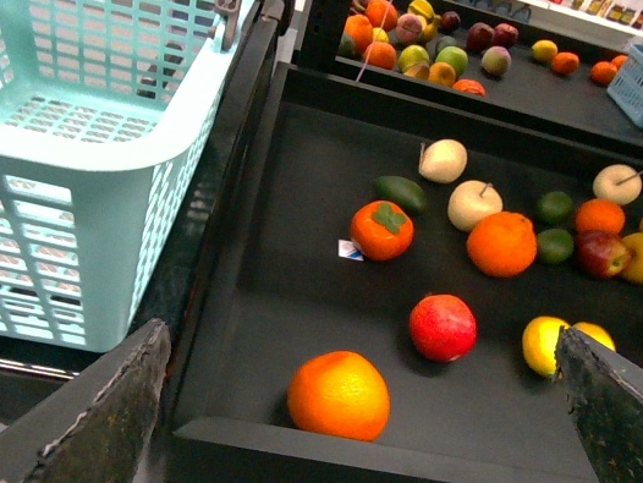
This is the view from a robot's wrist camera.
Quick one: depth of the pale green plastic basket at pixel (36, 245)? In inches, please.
Approximately 9.5 inches.
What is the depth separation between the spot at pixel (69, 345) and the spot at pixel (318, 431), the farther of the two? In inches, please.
Approximately 5.1 inches.
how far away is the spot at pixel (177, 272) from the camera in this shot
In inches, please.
Approximately 15.5 inches.
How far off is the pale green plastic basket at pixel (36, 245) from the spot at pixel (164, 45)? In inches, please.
Approximately 12.9 inches.
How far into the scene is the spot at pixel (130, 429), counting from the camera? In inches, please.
Approximately 3.3 inches.
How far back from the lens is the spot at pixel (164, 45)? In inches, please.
Approximately 19.6 inches.
